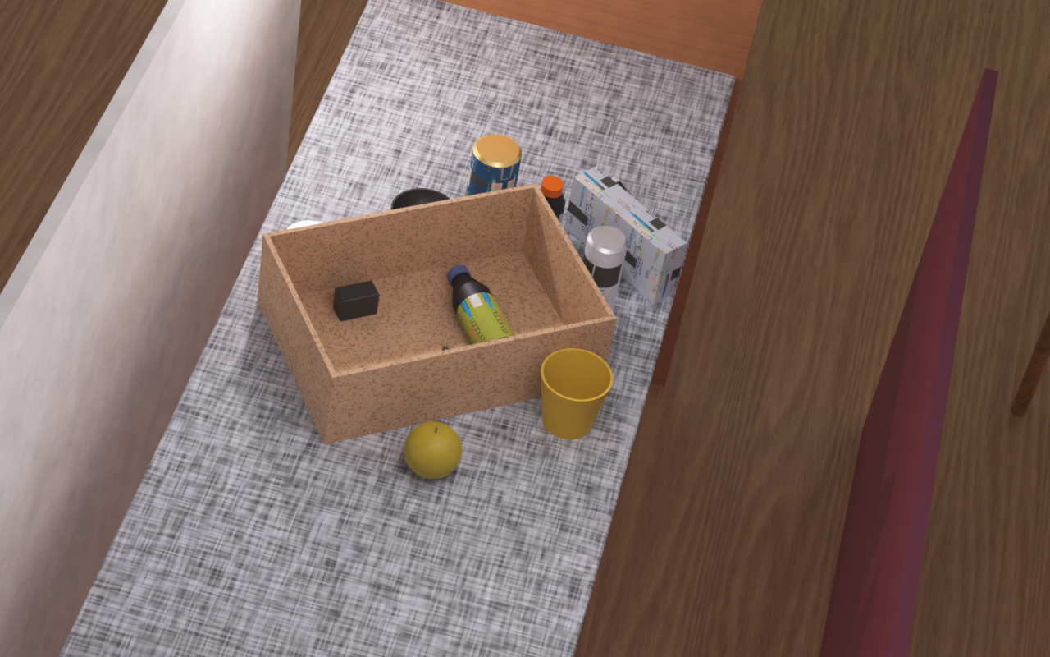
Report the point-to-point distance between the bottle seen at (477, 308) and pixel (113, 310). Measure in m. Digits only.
0.46
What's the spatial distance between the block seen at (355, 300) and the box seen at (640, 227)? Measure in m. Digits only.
0.39
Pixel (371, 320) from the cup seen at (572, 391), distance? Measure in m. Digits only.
0.28
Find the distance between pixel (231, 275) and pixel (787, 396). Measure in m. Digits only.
0.98
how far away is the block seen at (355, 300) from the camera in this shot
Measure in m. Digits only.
3.23
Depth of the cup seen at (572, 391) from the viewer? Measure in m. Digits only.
3.19
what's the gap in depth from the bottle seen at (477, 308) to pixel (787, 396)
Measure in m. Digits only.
0.99
